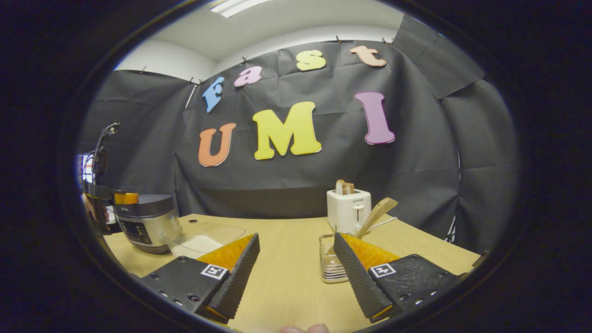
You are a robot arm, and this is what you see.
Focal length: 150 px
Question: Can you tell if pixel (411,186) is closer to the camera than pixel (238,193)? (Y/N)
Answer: Y

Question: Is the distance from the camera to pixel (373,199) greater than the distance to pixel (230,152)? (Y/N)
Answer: N

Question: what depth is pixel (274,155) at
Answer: About 744 millimeters

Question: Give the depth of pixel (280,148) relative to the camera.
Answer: About 732 millimeters

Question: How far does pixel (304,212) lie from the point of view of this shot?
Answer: About 725 millimeters

